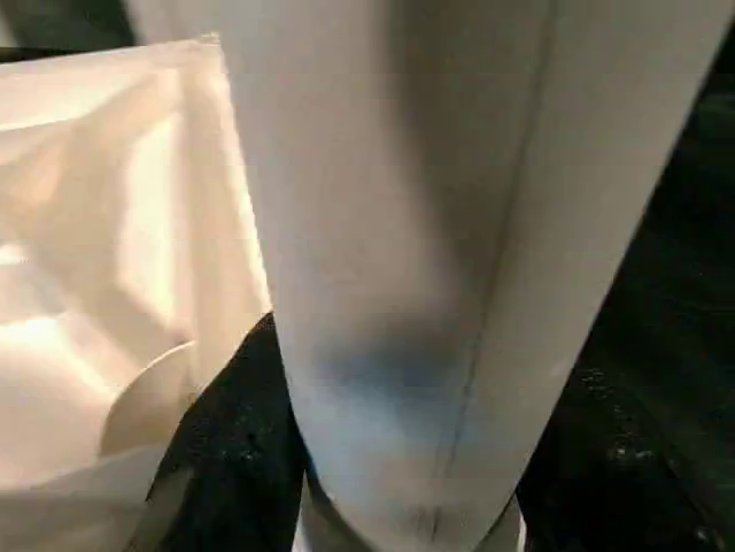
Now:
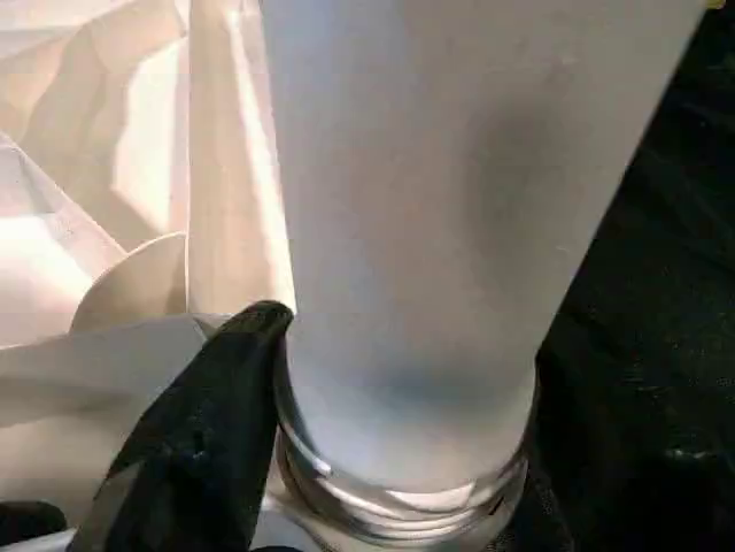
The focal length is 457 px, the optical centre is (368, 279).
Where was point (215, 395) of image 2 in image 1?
on the gripper
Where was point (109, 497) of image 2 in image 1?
on the gripper
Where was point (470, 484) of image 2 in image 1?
out of view
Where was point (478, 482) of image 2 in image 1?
out of view
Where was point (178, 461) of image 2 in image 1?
on the gripper
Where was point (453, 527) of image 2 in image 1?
out of view
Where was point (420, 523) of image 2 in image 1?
out of view
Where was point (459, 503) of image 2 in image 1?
out of view
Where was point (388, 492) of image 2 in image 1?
out of view
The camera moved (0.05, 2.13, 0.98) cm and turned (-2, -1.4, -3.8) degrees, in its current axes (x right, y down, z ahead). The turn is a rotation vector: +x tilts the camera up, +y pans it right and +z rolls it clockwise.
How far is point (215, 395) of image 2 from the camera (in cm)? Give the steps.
In image 1: it moves with the camera, so can't triangulate
Depth ≈ 6.8 cm
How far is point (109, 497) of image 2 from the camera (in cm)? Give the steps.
In image 1: it moves with the camera, so can't triangulate
Depth ≈ 5.4 cm
